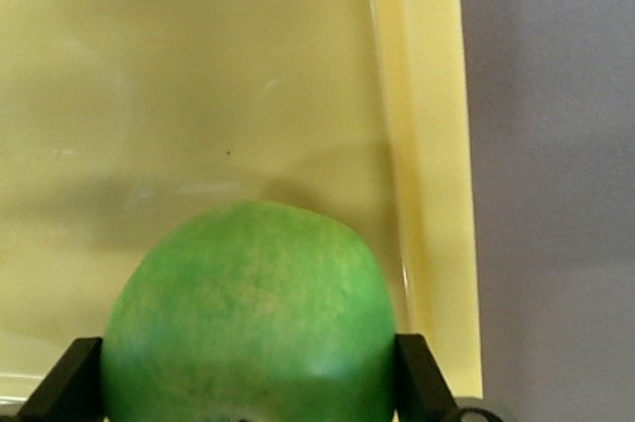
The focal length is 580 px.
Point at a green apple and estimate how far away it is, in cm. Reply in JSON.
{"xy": [249, 343], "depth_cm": 12.2}
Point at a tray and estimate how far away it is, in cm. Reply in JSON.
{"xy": [72, 50], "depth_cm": 19.9}
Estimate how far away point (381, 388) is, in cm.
13.2
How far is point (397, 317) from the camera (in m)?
0.210
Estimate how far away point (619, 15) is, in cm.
16.1
